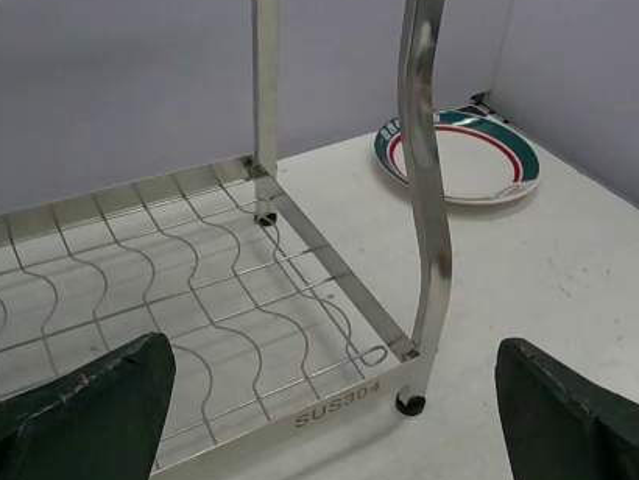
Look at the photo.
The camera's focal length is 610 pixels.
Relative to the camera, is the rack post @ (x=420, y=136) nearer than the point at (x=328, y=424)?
Yes

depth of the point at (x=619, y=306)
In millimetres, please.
572 mm from the camera.

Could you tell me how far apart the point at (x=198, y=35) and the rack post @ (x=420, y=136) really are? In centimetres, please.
Around 34.7 cm, point to point.

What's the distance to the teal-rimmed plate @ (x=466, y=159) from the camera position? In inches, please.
Roughly 29.5 in from the viewpoint.

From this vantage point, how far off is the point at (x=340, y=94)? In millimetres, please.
Approximately 754 mm.

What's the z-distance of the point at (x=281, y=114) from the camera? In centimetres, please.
Approximately 72.8 cm.

